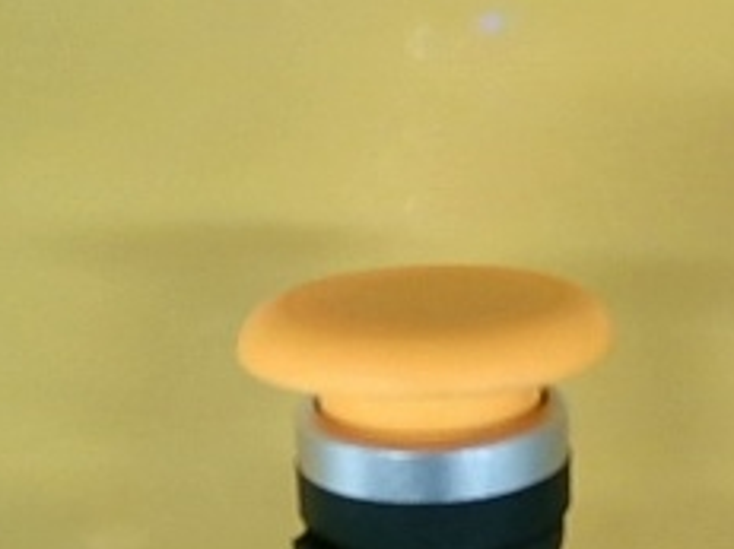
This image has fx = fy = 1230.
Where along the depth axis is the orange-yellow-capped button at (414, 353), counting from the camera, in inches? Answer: 5.0 inches
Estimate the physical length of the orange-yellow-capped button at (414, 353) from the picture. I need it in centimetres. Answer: 3.9 centimetres
